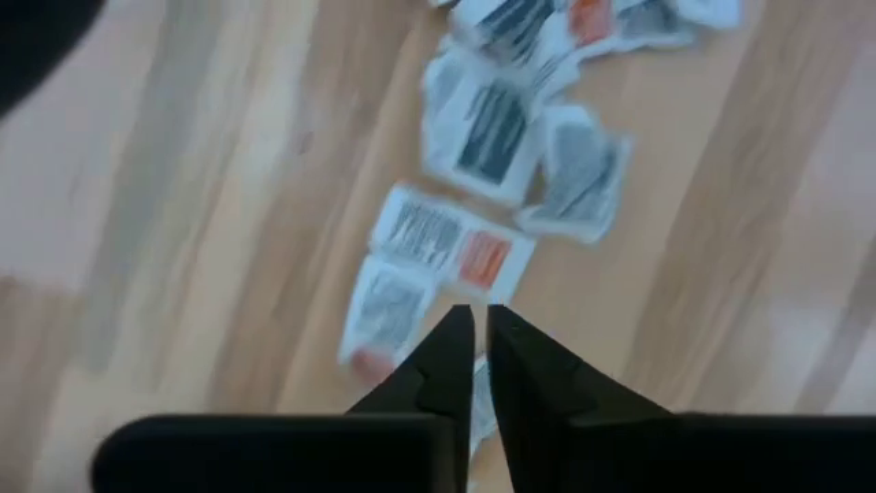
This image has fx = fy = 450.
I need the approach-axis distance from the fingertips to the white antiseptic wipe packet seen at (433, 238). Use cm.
7.4

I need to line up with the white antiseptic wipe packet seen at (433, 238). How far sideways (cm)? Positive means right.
-1.4

